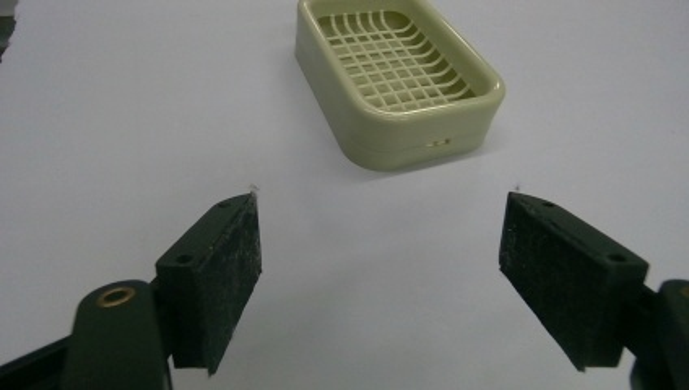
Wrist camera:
What distance separates the soap dish at pixel x=398, y=77 from the camera in millimeters? -> Around 200 millimeters
Does the gap between the lens and the spot at x=494, y=265 exceed 270 millimeters? Yes or no? -> No
Does the spot at x=272, y=327 lie farther from the camera than the spot at x=355, y=49? Yes or no? -> No
is the spot at x=265, y=186 more distant from the lens than the spot at x=605, y=15
Yes or no? -> No
For this image, determine the depth of the spot at x=434, y=285. In millimeters, please. -> Around 147 millimeters
How far apart, point to point, are the spot at x=265, y=186 and the soap dish at pixel x=398, y=77 in millimeters? -> Around 98 millimeters
Work out how far the spot at x=554, y=242 is from the camera's viewpoint. In millimeters, please. -> Around 78 millimeters
What is the Euclidean distance between the spot at x=494, y=265 and the spot at x=605, y=15 in millimeters? -> Around 300 millimeters
